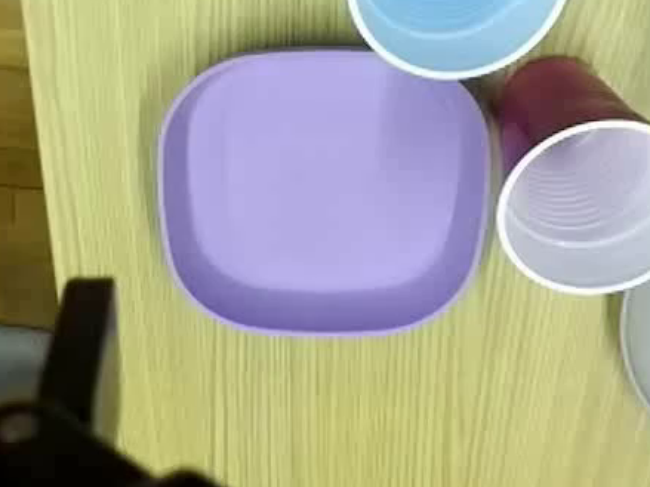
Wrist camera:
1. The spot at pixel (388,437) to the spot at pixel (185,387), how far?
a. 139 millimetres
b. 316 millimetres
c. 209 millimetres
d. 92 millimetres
a
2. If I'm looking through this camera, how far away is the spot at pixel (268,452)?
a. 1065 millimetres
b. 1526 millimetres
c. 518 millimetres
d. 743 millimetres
d
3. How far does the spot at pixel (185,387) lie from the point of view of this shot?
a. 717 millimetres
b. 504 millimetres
a
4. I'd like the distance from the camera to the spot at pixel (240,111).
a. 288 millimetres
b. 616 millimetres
b
